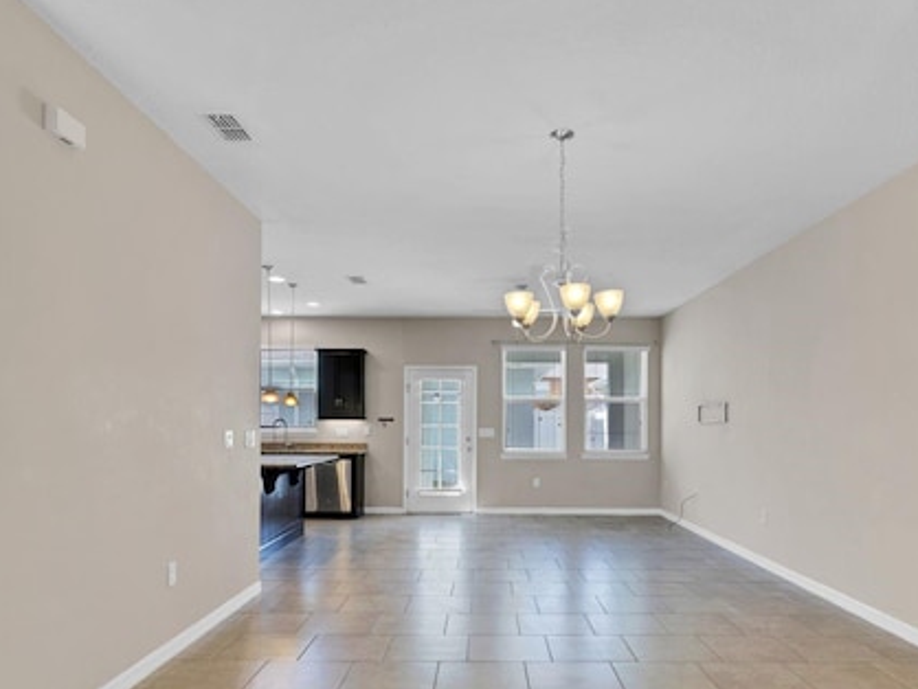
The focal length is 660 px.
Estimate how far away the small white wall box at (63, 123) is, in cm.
245.7
